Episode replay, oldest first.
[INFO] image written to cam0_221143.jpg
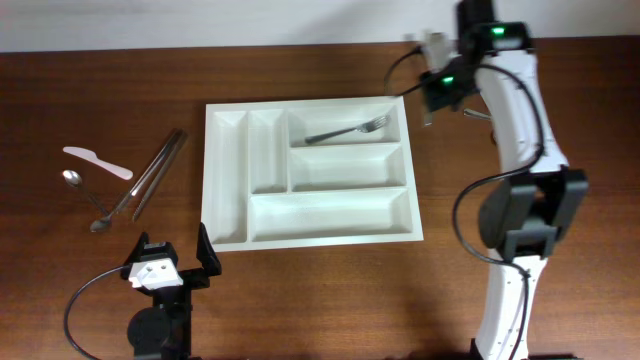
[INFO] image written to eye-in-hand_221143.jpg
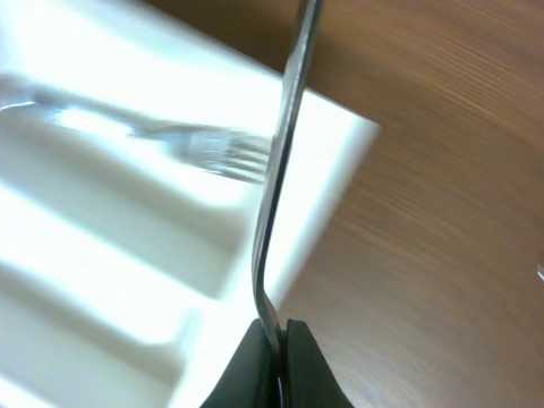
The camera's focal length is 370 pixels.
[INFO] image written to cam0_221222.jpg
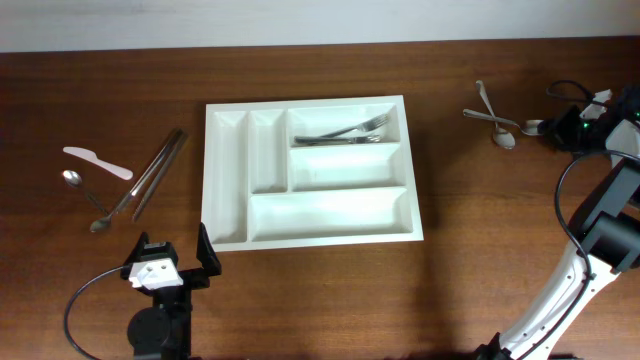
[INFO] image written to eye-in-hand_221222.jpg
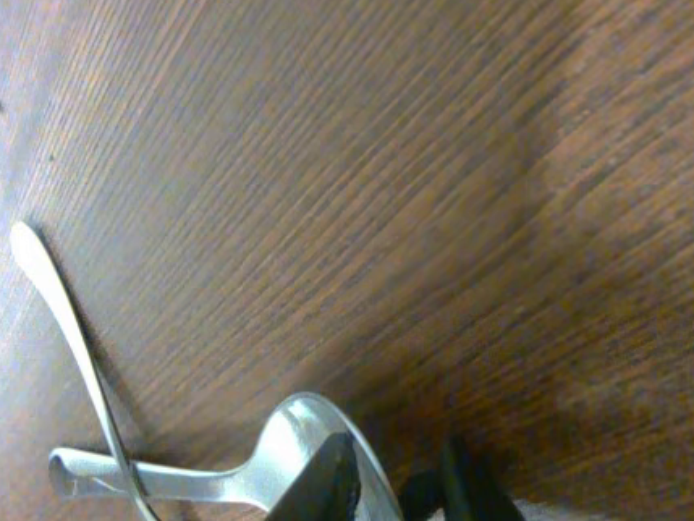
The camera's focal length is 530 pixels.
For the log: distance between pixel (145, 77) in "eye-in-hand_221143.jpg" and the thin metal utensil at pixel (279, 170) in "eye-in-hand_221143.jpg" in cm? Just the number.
10.1
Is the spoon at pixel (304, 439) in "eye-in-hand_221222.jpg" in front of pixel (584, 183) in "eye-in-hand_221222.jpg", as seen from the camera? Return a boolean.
false
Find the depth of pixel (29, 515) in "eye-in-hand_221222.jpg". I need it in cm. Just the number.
23.5
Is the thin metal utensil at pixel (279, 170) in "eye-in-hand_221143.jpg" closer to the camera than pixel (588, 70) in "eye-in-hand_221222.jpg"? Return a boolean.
false
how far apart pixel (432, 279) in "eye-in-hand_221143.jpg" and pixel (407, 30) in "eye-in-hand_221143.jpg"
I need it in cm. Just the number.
14.8
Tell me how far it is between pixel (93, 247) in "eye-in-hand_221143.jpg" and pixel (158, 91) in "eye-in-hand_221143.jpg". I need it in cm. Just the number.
11.1
